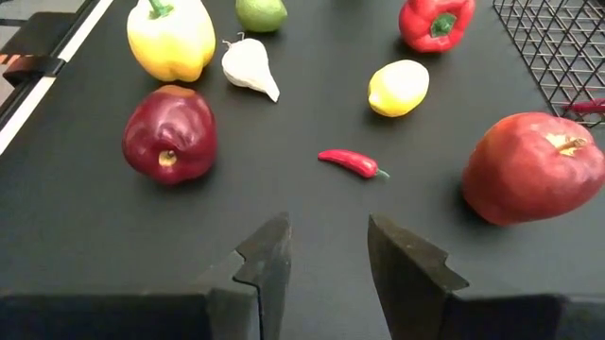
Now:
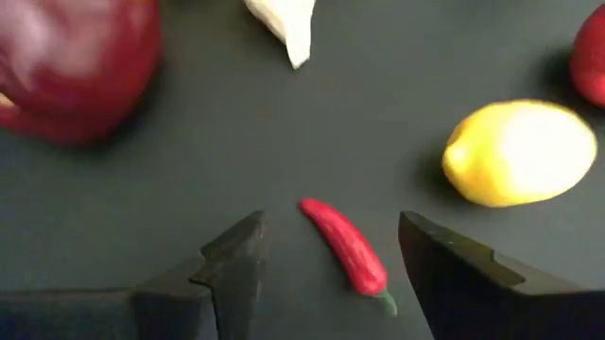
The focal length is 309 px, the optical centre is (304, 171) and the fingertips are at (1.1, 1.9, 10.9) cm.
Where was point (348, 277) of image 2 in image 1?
[357, 174]
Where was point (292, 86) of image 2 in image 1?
[279, 110]
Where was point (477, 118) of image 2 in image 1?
[374, 79]
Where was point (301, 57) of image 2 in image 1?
[275, 94]
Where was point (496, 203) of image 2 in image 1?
[402, 110]
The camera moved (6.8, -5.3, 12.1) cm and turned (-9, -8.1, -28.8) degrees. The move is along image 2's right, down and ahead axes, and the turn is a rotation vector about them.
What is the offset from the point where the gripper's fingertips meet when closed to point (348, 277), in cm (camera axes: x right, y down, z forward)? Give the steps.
In image 1: (357, 174)
Lens distortion: small
Without the rotation = (357, 174) rotated by (9, 8.1, 28.8) degrees = (406, 164)
Parallax in y = 164 − 277 = -113 px
Pixels from centre = 164 − 171 = -7 px
Depth = (focal length × move down − pixels from centre × move ahead) / parallax = (309 × (-5.3) − (-7) × 12.1) / (-113) = (-1637.7 − (-84.7)) / (-113) = -1553 / (-113) = 13.7 cm
Right of the camera = (x − centre x) × depth / focal length = (348 − 304) × 13.7 / 309 = 2.0 cm
Down from the camera = (y − centre y) × depth / focal length = (277 − 171) × 13.7 / 309 = 4.7 cm
Offset = (right, down, depth) − fingertips = (2.0, 4.7, 13.7) − (1.1, 1.9, 10.9) = (0.9, 2.8, 2.8) cm
Between the fingers? no
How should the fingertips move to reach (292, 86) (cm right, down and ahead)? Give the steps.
In image 1: (279, 110)
Lens distortion: small
Without the rotation = (279, 110) rotated by (9, 8.1, 28.8) degrees = (367, 65)
Parallax in x = 367 − 292 = 75 px
Pixels from centre = 367 − 304 = 63 px
Depth = (focal length × move right − pixels from centre × move ahead) / parallax = (309 × 6.8 − 63 × 12.1) / 75 = (2101.2 − 762.3) / 75 = 1338.9 / 75 = 17.9 cm
Right of the camera = (x − centre x) × depth / focal length = (292 − 304) × 17.9 / 309 = -0.7 cm
Down from the camera = (y − centre y) × depth / focal length = (86 − 171) × 17.9 / 309 = -4.9 cm
Offset = (right, down, depth) − fingertips = (-0.7, -4.9, 17.9) − (1.1, 1.9, 10.9) = (-1.8, -6.8, 7.0) cm
Between the fingers? no
